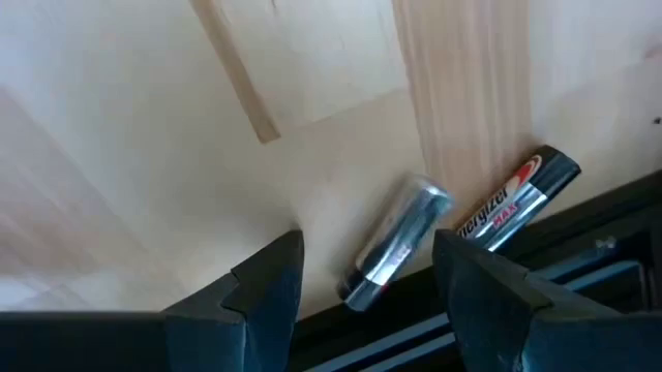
what correction lines the end effector up with the dark frame rail at (579, 257)? horizontal and vertical
Options: right: 7.2cm, down: 0.6cm | left: 7.2cm, down: 0.6cm
Answer: right: 7.2cm, down: 0.6cm
